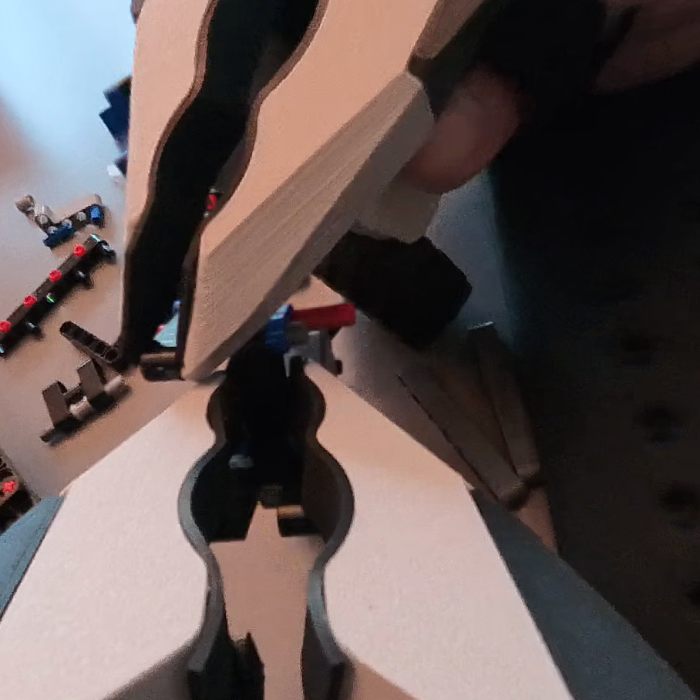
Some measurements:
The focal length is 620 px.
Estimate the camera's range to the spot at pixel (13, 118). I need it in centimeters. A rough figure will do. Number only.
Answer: 37
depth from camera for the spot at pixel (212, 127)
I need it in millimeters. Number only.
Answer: 123
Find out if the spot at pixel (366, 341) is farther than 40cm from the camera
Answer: No.
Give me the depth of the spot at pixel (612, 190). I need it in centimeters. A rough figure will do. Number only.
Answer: 20
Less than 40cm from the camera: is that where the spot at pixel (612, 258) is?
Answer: Yes.
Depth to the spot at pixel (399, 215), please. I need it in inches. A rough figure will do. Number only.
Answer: 6
